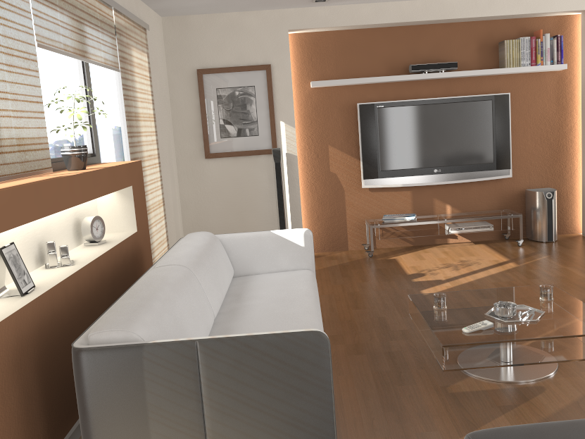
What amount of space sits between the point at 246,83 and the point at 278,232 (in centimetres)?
242

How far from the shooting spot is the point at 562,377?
3.15 m

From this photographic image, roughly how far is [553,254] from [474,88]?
1905 mm

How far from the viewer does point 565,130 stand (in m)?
6.54

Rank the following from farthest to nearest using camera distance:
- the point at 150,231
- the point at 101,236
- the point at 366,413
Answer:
the point at 150,231 > the point at 101,236 > the point at 366,413

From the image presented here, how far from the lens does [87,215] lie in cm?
408

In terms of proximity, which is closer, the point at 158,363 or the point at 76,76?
the point at 158,363

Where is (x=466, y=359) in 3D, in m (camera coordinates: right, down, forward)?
(0.85, 0.69, 3.03)

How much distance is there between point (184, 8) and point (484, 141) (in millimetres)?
3280

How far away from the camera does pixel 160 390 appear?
7.19 feet

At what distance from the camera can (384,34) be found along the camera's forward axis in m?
6.41

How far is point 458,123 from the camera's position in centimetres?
645

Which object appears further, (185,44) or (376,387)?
(185,44)

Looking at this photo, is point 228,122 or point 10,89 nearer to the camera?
point 10,89

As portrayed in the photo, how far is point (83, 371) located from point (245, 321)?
119 cm

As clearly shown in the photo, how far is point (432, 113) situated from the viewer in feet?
21.1

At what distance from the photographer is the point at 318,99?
256 inches

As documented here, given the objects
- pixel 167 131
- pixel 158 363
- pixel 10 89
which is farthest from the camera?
pixel 167 131

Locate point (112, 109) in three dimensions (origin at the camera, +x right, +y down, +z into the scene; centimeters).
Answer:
(-147, -90, 515)

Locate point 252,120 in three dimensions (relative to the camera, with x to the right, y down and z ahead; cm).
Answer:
(-40, -99, 629)

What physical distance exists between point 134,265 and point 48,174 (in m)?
0.97

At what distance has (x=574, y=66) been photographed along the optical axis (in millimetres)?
6444

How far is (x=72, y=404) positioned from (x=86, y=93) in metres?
2.34
